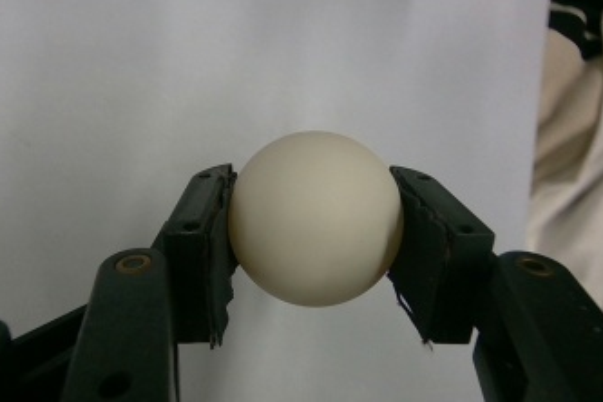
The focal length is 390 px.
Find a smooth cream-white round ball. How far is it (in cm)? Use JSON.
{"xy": [317, 214], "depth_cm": 7.0}
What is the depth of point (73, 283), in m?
0.148
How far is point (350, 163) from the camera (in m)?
0.076
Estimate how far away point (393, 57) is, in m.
0.174
